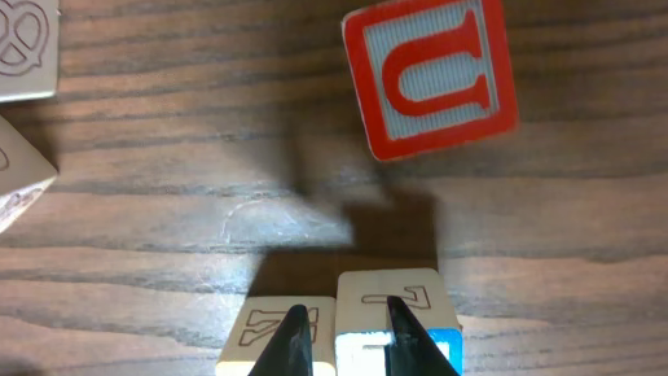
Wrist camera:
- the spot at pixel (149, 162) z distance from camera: 12.0 centimetres
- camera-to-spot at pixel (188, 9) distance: 10.8 centimetres
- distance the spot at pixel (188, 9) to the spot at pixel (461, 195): 8.9 centimetres
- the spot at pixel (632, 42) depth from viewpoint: 10.6 centimetres
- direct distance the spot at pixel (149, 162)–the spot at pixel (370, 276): 7.2 centimetres
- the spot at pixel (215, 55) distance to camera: 11.1 centimetres
